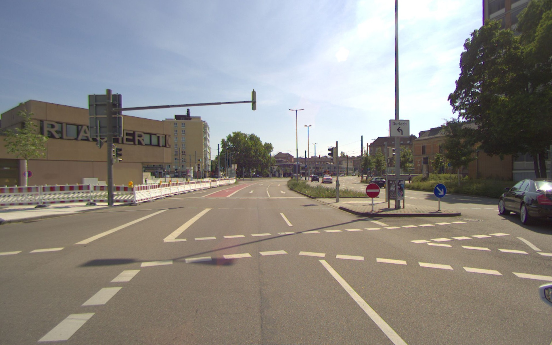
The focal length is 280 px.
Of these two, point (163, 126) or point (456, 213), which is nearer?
point (456, 213)

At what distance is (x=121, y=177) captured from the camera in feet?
94.7

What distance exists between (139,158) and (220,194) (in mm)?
15759

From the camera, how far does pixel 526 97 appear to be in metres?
22.6

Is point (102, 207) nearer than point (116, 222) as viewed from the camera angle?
No

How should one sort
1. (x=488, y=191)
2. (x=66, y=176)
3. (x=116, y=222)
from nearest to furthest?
(x=116, y=222) < (x=488, y=191) < (x=66, y=176)

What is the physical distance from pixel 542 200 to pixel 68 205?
1842cm

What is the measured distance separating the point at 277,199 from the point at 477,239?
10835 mm

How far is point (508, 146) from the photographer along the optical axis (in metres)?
28.5

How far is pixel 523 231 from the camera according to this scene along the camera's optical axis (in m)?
7.76

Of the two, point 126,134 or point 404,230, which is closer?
point 404,230

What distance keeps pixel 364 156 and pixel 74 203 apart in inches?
2177

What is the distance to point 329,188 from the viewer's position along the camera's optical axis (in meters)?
20.8

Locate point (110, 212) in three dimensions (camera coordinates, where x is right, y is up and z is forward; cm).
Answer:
(-646, -141, 1094)

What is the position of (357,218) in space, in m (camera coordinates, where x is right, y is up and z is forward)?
(2.72, -1.46, 9.71)

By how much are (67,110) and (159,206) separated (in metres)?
19.6

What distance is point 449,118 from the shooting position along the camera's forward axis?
2658cm

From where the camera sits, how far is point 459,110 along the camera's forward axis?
32.8 metres

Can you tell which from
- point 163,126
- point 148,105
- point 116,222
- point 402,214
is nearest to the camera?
point 116,222

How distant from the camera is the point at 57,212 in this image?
11.5m

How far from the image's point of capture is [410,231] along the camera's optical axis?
25.2 feet

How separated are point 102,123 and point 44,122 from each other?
12.4m

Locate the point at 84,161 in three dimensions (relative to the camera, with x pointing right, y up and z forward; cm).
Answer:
(-1784, 120, 2616)
